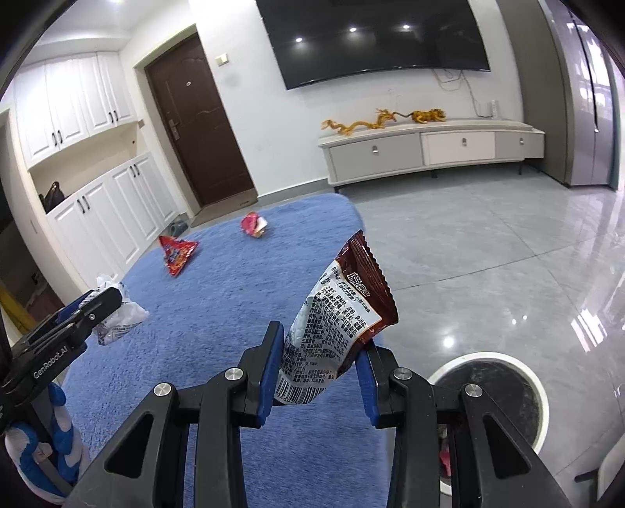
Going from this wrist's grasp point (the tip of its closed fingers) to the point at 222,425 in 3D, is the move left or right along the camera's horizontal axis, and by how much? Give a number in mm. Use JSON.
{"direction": "left", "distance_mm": 27}

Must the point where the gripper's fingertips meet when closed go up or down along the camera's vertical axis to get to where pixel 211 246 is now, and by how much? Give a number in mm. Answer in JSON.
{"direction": "up", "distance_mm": 74}

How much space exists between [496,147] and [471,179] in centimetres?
33.6

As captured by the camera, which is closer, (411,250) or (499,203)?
(411,250)

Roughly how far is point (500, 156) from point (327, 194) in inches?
64.18

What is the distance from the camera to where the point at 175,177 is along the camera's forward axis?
212.0 centimetres

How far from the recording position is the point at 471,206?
111.0cm

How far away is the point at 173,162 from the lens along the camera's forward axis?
2.091 meters

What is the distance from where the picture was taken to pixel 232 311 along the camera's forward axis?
26.8 cm

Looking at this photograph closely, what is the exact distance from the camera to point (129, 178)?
163.1 cm

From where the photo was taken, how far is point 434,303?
73.6cm

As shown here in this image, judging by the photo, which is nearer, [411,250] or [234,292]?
[234,292]

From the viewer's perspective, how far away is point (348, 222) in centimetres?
35.0

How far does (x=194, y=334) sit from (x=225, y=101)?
1.764 meters

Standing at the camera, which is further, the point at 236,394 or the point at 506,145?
the point at 506,145

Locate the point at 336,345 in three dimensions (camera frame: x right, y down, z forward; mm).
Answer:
(8, 33, 98)

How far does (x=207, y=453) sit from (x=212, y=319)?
248 millimetres

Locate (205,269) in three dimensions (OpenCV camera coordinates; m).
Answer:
(-0.184, 0.006, 0.366)

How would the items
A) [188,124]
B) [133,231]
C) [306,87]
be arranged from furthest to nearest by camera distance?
[188,124] > [133,231] > [306,87]

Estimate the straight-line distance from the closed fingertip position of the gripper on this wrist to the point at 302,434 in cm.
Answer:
8.6

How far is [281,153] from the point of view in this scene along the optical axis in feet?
5.347

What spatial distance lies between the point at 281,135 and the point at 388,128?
74.6 cm

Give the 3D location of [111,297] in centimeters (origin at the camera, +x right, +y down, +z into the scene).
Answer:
(-15.8, 2.4, 13.3)

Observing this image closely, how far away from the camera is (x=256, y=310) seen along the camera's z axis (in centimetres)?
25.9

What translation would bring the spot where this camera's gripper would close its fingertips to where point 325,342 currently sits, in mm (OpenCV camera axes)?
(2, -4, -29)

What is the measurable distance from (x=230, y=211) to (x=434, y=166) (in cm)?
173.2

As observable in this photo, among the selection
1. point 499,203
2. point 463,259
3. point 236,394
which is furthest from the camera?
point 499,203
